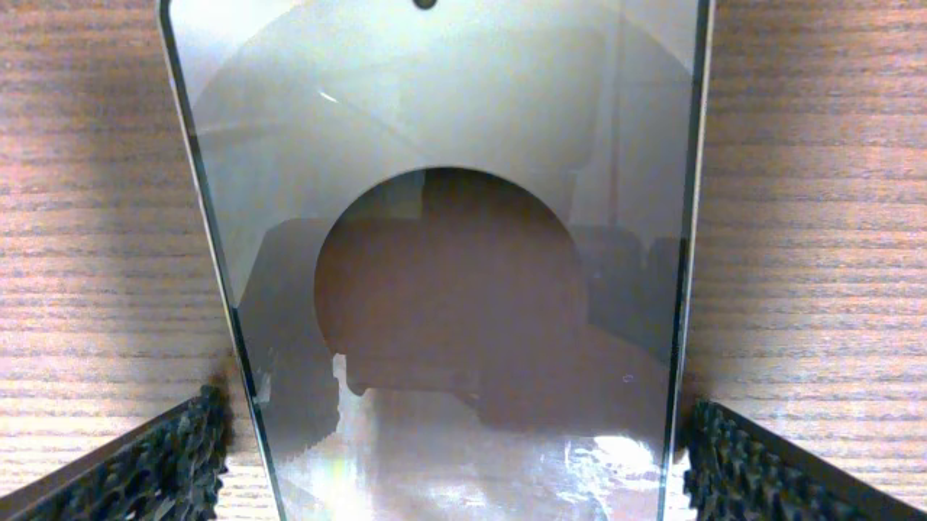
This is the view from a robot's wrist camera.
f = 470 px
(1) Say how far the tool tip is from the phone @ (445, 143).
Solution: Right now, the phone @ (445, 143) is 2.2 inches from the gripper tips.
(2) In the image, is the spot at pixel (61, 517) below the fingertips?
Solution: Yes.
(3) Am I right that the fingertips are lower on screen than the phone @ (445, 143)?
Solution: Yes.
